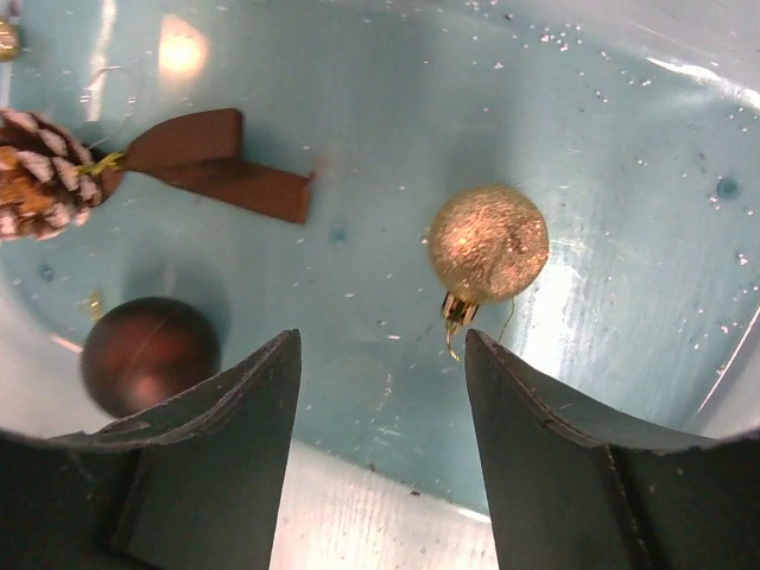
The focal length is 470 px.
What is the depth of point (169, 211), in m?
0.18
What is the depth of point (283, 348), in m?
0.13
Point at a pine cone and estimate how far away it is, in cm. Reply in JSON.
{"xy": [42, 172], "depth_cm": 15.1}
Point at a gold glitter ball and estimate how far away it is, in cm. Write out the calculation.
Position in the image: (488, 242)
Edges: (433, 221), (512, 299)
Apparent span = √((512 - 433)² + (299 - 221)²) = 111 px
Physical span ≈ 3.5 cm
Depth = focal length · physical span / apparent span = 470 · 3.5 / 111 = 14.8 cm
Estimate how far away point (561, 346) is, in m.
0.17
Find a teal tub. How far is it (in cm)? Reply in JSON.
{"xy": [392, 107], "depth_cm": 16.2}
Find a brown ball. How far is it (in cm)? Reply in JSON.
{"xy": [149, 353], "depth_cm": 15.7}
